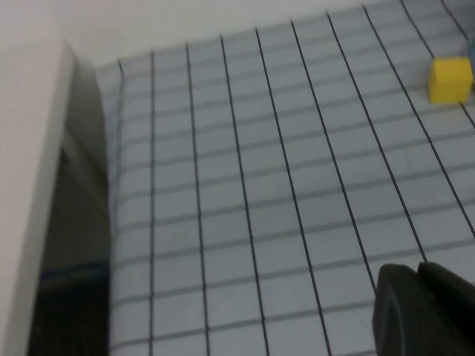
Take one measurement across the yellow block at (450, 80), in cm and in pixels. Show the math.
Actual size ≈ 5.1 cm
Opposite edges: (450, 57), (450, 103)
Size in pixels = 103 − 57 = 46 px
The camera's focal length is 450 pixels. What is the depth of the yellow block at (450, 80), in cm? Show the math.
Distance = focal length × actual size ÷ size in pixels = 450 × 5.1 ÷ 46 = 49.9 cm
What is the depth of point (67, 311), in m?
1.187
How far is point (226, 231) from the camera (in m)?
0.451
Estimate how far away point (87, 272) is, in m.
1.124
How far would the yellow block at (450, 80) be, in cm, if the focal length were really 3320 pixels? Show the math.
Distance = focal length × actual size ÷ size in pixels = 3320 × 5.1 ÷ 46 = 368.1 cm
